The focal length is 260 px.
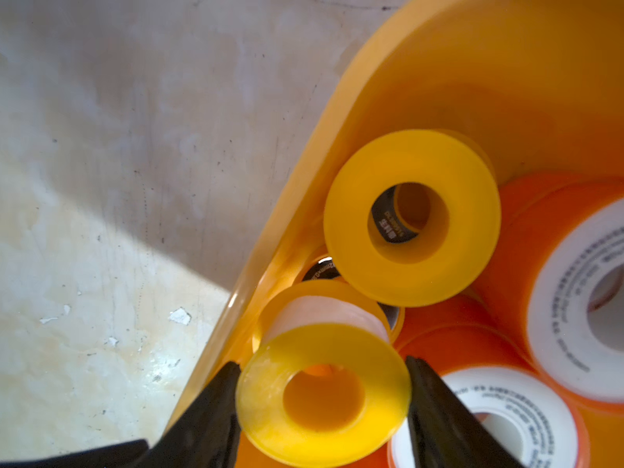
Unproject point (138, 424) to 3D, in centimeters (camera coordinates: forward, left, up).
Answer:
(20.1, 12.5, -12.9)

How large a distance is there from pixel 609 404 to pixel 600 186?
0.231ft

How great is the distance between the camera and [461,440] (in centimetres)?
6.1

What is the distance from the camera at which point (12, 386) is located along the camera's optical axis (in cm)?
20.9

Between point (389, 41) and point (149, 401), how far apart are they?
0.24 meters

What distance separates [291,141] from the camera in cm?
13.2

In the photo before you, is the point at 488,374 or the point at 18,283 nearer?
the point at 488,374

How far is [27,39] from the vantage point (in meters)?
0.14

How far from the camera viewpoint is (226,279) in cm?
15.8

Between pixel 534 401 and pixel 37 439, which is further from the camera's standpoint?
pixel 37 439

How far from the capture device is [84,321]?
0.18 metres

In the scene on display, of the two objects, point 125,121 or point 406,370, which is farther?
point 125,121

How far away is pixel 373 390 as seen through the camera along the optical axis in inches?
3.49

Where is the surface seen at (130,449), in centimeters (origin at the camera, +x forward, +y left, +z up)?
(10.4, 6.7, -7.5)

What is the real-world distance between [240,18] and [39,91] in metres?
0.12

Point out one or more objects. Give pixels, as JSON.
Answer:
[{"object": "tilted yellow spool", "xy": [322, 401]}, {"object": "plain yellow spool", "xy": [412, 218]}]

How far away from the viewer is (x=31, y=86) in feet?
0.48

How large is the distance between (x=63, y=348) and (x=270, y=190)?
0.602ft
